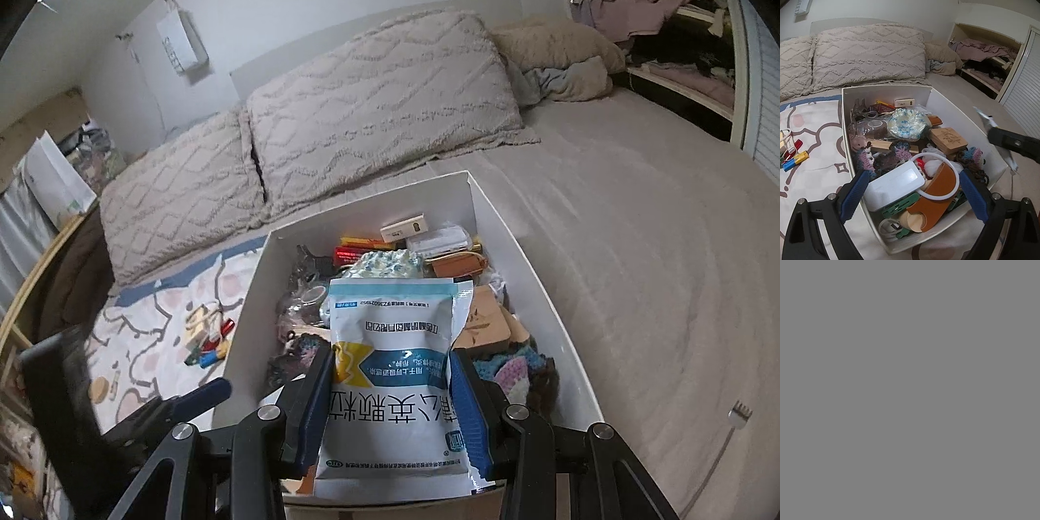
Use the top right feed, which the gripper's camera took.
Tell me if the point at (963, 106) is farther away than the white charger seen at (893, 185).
yes
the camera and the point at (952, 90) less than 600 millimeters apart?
no
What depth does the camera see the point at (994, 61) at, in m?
about 0.796 meters
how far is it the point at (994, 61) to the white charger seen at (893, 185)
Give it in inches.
about 48.8 inches
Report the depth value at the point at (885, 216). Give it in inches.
about 4.8 inches
